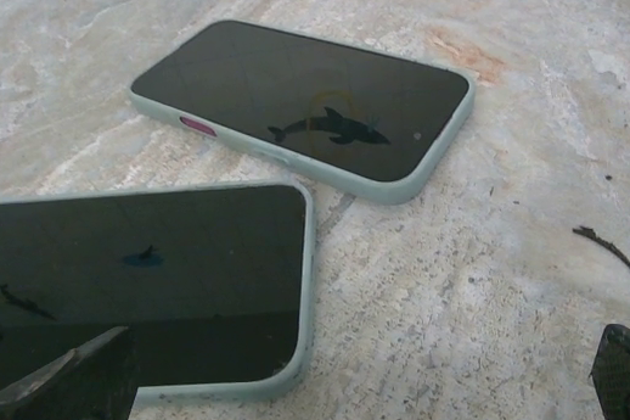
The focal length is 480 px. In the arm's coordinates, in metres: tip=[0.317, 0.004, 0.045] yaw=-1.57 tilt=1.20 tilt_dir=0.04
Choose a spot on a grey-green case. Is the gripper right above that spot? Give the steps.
Grey-green case: pixel (286, 379)
Spot straight below the gripper: (382, 415)
Error right in the picture ≈ -0.025 m
Error up in the picture ≈ 0.007 m
Picture right, in the arm's axes = (cos(yaw), sin(yaw)) = (cos(-1.57), sin(-1.57)) = (0.001, -1.000)
Picture up, in the arm's axes = (-sin(yaw), cos(yaw)) = (1.000, 0.001)
Move = error right × picture right + error up × picture up = -0.025 × (0.001, -1.000) + 0.007 × (1.000, 0.001) = (0.007, 0.025) m
Target = tip + move = (0.317, 0.004) + (0.007, 0.025) = (0.324, 0.029) m
Distance to move = √(0.007² + 0.025²) = 0.026 m
Lined up (within 0.02 m)? 0.026 ≥ 0.02, so no
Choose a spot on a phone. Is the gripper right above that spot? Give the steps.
Phone: pixel (365, 122)
Spot straight below the gripper: (382, 415)
Error right in the picture ≈ -0.003 m
Error up in the picture ≈ 0.103 m
Picture right, in the arm's axes = (cos(yaw), sin(yaw)) = (cos(-1.57), sin(-1.57)) = (0.001, -1.000)
Picture up, in the arm's axes = (-sin(yaw), cos(yaw)) = (1.000, 0.001)
Move = error right × picture right + error up × picture up = -0.003 × (0.001, -1.000) + 0.103 × (1.000, 0.001) = (0.103, 0.003) m
Target = tip + move = (0.317, 0.004) + (0.103, 0.003) = (0.420, 0.007) m
Distance to move = √(0.103² + 0.003²) = 0.103 m
Lined up (within 0.02 m)? 0.103 ≥ 0.02, so no
